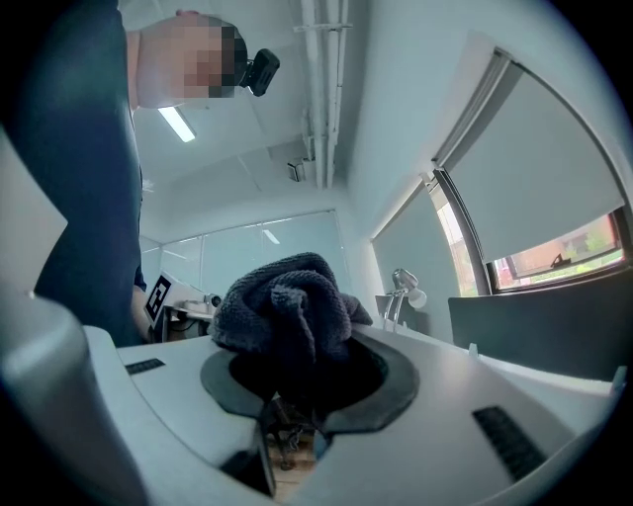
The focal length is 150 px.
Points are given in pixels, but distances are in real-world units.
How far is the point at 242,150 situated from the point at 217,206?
107.8 cm

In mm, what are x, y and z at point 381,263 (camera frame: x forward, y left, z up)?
(1805, -819, -166)

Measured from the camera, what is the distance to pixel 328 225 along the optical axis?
7.087 ft

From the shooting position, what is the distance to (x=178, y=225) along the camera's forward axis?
226.6 cm

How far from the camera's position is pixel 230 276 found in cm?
202.3

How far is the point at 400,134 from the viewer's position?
0.739m

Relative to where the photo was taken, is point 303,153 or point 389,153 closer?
point 389,153

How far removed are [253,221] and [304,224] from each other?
2.626 ft

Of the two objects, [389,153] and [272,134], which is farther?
[272,134]

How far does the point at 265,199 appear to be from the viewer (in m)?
2.300

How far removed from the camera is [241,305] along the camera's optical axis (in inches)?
2.70

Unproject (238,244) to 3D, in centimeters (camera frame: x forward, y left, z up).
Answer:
(214.2, 119.7, 8.8)

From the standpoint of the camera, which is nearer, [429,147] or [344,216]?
[429,147]

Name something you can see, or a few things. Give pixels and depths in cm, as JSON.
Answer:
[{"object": "cloth", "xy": [289, 306], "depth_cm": 6.9}]

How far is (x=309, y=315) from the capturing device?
7.7 cm

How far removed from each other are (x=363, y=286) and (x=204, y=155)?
11.232 feet

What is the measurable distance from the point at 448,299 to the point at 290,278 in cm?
79.4

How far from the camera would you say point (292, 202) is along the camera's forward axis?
2.267 meters
